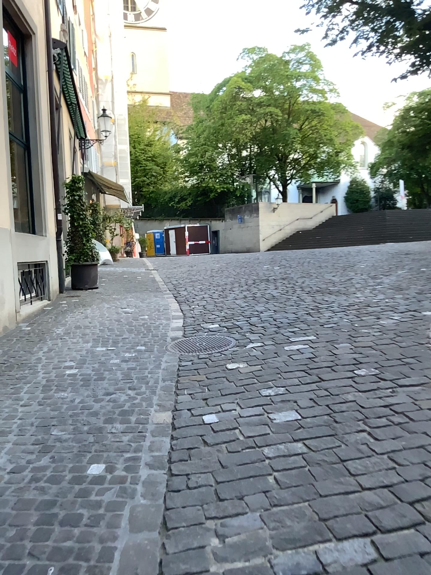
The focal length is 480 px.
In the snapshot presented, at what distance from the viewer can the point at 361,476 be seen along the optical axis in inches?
89.7

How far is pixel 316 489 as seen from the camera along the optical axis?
7.18 feet

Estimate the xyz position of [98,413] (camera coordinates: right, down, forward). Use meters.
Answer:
(-0.76, 0.87, 3.14)

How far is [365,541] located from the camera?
183 cm

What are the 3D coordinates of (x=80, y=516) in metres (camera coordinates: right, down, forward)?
(-0.57, 1.01, 2.05)

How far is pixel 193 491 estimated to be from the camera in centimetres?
222

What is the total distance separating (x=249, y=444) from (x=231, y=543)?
0.82m

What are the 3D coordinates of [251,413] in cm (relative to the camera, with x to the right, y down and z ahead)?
(24, 85, 308)

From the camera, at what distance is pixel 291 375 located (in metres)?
3.76

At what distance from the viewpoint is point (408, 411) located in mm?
2984

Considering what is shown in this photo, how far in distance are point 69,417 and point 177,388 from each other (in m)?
0.84

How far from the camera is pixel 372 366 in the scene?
385 centimetres

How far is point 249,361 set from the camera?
4176 millimetres

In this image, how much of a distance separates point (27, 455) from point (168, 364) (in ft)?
5.72

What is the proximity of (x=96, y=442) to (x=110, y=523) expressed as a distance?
30.2 inches

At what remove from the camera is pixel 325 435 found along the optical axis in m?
2.70

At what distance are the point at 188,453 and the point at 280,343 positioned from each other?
227 cm
